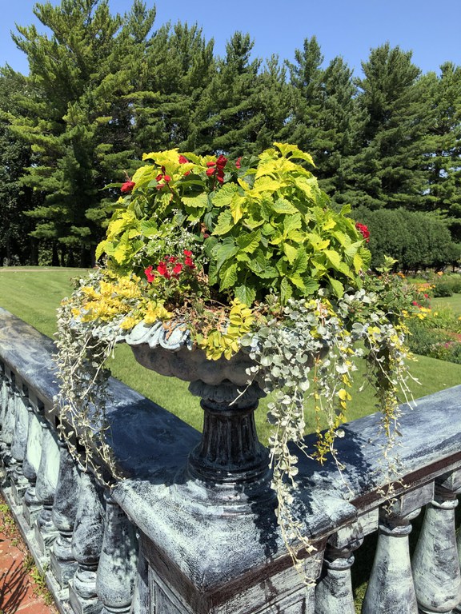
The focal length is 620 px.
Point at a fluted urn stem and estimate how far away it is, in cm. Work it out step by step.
Pixel: (228, 435)
Edges: (225, 381), (232, 483)
Apparent size = √((232 − 225)² + (483 − 381)²) = 102 px
True size ≈ 27.6 cm
Distance = focal length × true size ÷ apparent size = 620 × 27.6 ÷ 102 = 167.8 cm
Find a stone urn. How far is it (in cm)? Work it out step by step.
Pixel: (222, 415)
Edges: (160, 322), (266, 503)
Apparent size = √((266 − 160)² + (503 − 322)²) = 210 px
True size ≈ 55.6 cm
Distance = focal length × true size ÷ apparent size = 620 × 55.6 ÷ 210 = 164.2 cm
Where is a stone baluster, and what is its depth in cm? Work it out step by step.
Pixel: (64, 517)
Edges: (62, 588), (64, 444)
Apparent size = √((64 − 62)² + (588 − 444)²) = 144 px
True size ≈ 49.8 cm
Distance = focal length × true size ÷ apparent size = 620 × 49.8 ÷ 144 = 214.4 cm
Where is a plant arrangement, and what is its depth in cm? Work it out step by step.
Pixel: (242, 297)
Edges: (108, 236), (406, 367)
Apparent size = √((406 − 108)² + (367 − 236)²) = 326 px
True size ≈ 80.3 cm
Distance = focal length × true size ÷ apparent size = 620 × 80.3 ÷ 326 = 152.7 cm
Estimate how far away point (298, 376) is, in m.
1.373
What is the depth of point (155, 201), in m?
1.642
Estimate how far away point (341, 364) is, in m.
1.442
